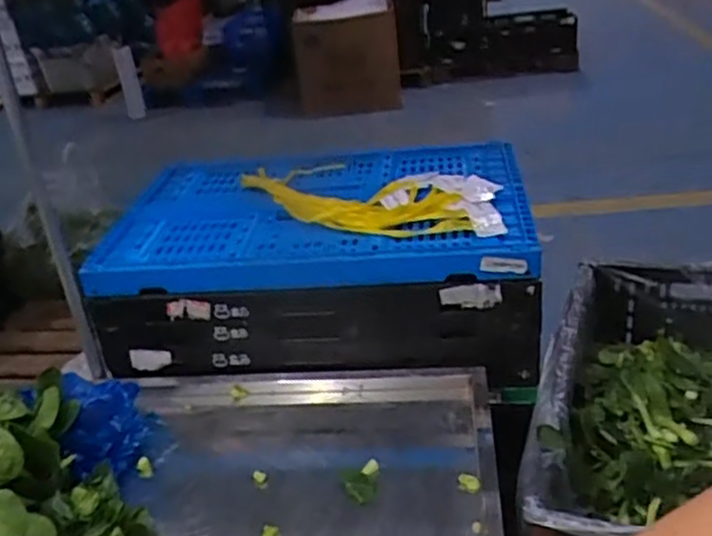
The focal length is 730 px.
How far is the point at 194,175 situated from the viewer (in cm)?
112.7

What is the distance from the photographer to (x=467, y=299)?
877 millimetres

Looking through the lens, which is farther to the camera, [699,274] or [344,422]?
[699,274]

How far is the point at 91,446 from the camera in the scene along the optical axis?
799 mm

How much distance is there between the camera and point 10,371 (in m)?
2.170

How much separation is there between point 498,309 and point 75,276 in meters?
0.529

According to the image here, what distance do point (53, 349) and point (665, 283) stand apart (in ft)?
5.956

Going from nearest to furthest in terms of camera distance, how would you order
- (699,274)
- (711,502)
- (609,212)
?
(711,502), (699,274), (609,212)

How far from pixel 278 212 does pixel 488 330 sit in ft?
1.095

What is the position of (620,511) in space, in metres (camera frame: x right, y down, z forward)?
(0.313, 0.288, 0.861)

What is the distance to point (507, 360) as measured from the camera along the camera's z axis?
3.017ft

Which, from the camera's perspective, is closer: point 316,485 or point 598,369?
point 316,485

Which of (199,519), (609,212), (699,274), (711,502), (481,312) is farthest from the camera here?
(609,212)

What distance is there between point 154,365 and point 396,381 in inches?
12.93

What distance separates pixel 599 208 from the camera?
260.6 cm

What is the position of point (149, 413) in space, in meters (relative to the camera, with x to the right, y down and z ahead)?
(-0.268, 0.188, 0.938)

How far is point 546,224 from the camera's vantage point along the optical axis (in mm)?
2591

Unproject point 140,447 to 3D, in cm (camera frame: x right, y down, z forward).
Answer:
(-25.7, 21.4, 86.0)

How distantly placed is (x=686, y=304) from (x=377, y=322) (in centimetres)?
53.4

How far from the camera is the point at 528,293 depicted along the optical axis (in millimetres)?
863

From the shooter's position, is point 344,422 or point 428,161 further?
point 428,161

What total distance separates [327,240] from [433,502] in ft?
1.147

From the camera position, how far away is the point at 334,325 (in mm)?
915
